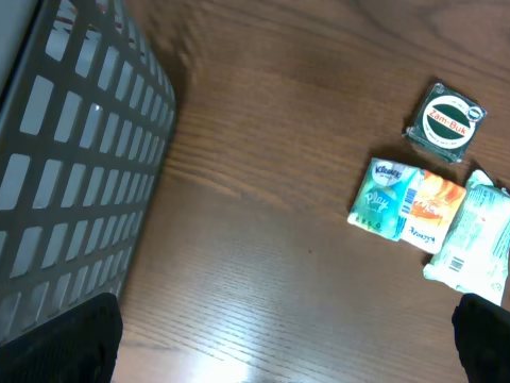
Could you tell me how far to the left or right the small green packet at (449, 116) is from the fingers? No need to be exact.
Right: 17 cm
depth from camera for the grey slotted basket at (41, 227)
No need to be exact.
About 19 cm
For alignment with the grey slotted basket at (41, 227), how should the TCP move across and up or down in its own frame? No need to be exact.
Left: 13 cm / down: 3 cm
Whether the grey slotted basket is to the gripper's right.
No
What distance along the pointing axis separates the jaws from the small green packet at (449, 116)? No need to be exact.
About 29 cm
